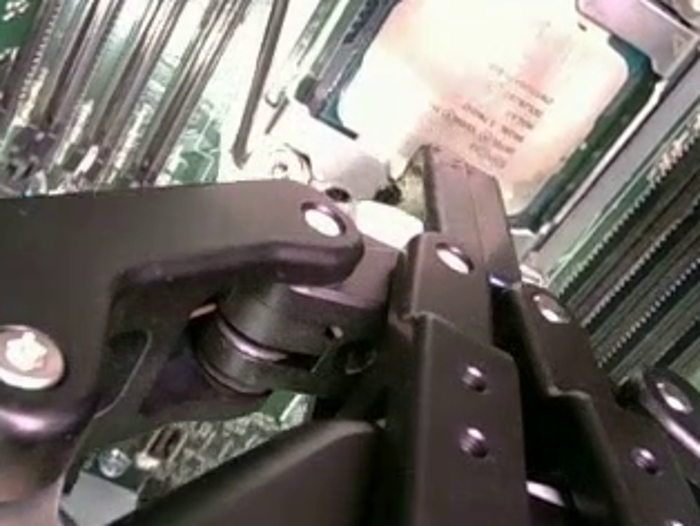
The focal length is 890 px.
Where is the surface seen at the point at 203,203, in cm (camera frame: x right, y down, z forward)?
(-1.8, -0.7, 10.8)

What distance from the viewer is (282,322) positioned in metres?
0.113

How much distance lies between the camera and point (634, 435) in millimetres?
100

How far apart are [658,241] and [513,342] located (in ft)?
0.256

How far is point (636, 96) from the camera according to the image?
6.50 inches

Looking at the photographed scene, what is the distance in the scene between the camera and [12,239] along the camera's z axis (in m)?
0.086

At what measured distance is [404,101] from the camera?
0.540 feet

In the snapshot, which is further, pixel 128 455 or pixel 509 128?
pixel 128 455

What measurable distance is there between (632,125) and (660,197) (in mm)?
19

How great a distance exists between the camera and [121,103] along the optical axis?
0.173m

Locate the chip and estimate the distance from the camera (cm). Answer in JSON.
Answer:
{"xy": [478, 67], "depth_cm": 16.0}

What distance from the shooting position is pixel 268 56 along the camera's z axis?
16.8cm

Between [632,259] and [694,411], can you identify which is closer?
[694,411]

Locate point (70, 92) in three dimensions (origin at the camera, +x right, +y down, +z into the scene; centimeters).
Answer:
(-5.4, -3.3, 17.1)

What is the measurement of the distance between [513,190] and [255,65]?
5.6cm

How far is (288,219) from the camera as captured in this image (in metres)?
0.114

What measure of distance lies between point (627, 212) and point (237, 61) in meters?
0.084

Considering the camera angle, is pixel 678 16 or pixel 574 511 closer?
pixel 574 511
